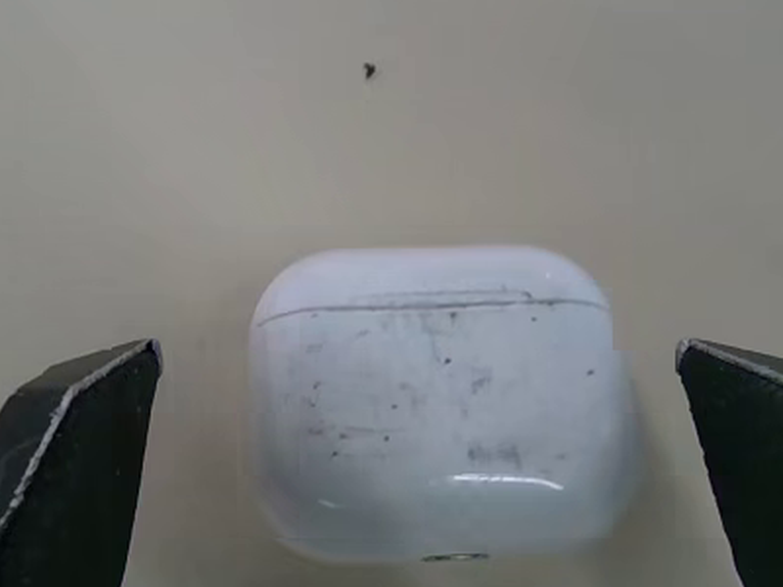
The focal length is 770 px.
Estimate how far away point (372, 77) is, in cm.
14.9
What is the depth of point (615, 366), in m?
0.10
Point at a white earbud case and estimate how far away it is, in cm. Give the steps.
Position in the image: (437, 402)
Endpoints: (253, 410), (632, 396)
Span in the image = sqrt((632 - 253)^2 + (410 - 396)^2) = 379 px
Physical span ≈ 4.9 cm
Depth = focal length * physical span / span in the image = 770 * 4.9 / 379 = 10.0 cm
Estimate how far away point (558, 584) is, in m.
0.10
